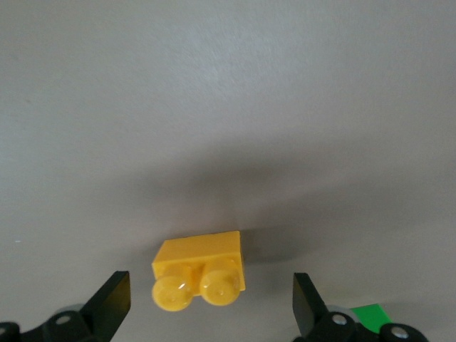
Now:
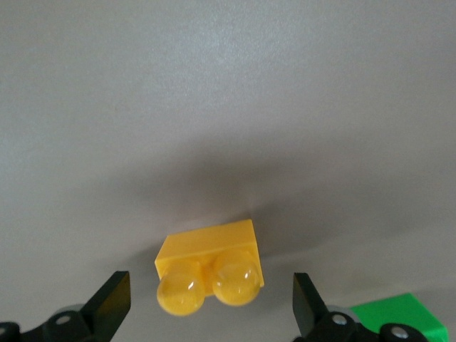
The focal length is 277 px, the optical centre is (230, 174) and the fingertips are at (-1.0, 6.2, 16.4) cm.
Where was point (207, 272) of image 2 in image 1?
[196, 275]
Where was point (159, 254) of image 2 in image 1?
[156, 257]
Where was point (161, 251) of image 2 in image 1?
[158, 255]
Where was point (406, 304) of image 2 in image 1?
[377, 313]
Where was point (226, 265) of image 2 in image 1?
[212, 271]
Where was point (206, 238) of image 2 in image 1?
[198, 245]
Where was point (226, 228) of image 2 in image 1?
[216, 237]
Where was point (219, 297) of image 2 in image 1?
[204, 297]
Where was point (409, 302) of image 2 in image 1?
[378, 312]
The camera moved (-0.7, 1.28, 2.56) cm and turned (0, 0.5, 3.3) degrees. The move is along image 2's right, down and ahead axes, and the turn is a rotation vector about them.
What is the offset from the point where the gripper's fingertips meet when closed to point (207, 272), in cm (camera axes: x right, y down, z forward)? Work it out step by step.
Match in image 1: (196, 275)
Lens distortion: small
Without the rotation = (196, 275) rotated by (0, -0.5, -3.3) degrees = (199, 277)
Shift in x = 199 − 207 = -8 px, too small to triangulate
Depth ≈ 15.4 cm
Right of the camera = (x − centre x) × depth ÷ focal length = (207 − 230) × 15.4 ÷ 277 = -1.3 cm
Down from the camera = (y − centre y) × depth ÷ focal length = (272 − 174) × 15.4 ÷ 277 = 5.4 cm
Offset = (right, down, depth) − fingertips = (-1.3, 5.4, 15.4) − (-1.0, 6.2, 16.4) = (-0.3, -0.8, -1.0) cm
Would closing now pinch that exact spot? yes
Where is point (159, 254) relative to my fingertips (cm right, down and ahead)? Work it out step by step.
Match in image 1: (156, 257)
Lens distortion: small
Without the rotation = (156, 257) rotated by (0, -0.5, -3.3) degrees = (158, 261)
Shift in y = 261 − 254 = 7 px, too small to triangulate
Depth ≈ 16.4 cm
Right of the camera = (x − centre x) × depth ÷ focal length = (159 − 230) × 16.4 ÷ 277 = -4.2 cm
Down from the camera = (y − centre y) × depth ÷ focal length = (254 − 174) × 16.4 ÷ 277 = 4.7 cm
Offset = (right, down, depth) − fingertips = (-4.2, 4.7, 16.4) − (-1.0, 6.2, 16.4) = (-3.2, -1.5, 0.0) cm
Would closing now pinch that exact spot? maybe
